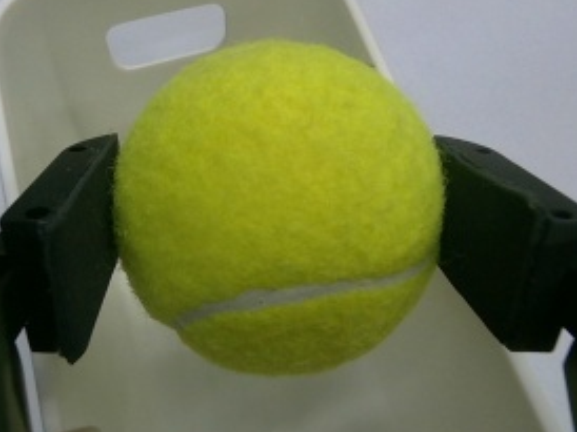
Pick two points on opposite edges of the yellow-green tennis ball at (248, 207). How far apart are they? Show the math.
True size ≈ 6.5 cm
Endpoints: (116, 207), (443, 207)
Size in pixels = 443 − 116 = 327 px
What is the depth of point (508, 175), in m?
0.09
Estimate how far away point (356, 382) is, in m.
0.18
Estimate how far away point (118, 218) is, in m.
0.09
